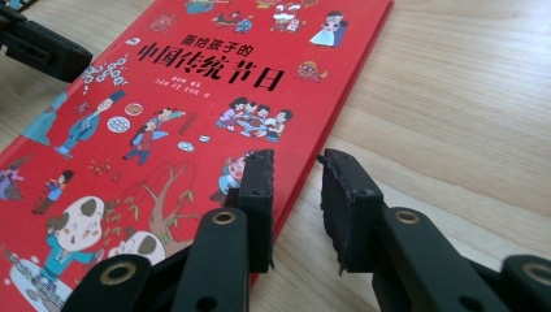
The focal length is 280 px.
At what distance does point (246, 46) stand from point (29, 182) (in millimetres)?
145

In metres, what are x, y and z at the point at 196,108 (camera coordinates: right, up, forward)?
(-0.043, 0.026, 0.156)

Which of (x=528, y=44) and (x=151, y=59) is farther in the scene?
(x=151, y=59)

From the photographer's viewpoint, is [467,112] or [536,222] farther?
[467,112]

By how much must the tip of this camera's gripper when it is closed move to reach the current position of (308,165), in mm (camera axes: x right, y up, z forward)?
(5, 2, 3)

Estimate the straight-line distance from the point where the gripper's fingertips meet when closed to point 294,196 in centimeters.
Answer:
1.2

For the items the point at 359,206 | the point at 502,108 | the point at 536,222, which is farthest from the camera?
the point at 502,108

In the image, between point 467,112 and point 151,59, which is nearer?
point 467,112

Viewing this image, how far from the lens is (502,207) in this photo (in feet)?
0.35

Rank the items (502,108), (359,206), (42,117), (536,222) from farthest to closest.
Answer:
(42,117), (502,108), (536,222), (359,206)

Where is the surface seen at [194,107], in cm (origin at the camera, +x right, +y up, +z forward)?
(-4.5, 2.7, 15.8)

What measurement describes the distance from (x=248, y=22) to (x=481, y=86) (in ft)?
0.46

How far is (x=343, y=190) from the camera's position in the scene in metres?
0.07

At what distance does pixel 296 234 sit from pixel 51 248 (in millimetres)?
112

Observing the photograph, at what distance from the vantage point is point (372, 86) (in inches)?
5.88

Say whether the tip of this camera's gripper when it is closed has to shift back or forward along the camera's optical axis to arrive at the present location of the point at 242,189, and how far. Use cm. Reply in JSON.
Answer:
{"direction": "back", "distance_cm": 3.7}

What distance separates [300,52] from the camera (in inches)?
6.52

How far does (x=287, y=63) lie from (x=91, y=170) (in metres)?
0.12

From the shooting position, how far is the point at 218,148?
13.0 cm

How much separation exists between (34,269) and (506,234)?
19.3 centimetres

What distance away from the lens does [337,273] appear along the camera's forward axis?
0.11 meters

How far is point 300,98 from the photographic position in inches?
5.63

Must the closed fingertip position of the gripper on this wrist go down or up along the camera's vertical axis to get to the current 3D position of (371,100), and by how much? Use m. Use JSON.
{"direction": "up", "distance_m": 0.035}

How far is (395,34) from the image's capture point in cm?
16.5

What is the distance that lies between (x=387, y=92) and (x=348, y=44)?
0.04 m

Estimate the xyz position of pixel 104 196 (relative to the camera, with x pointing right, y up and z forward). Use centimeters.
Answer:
(-8.4, -2.0, 13.8)

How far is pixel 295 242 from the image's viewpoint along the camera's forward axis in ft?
0.38
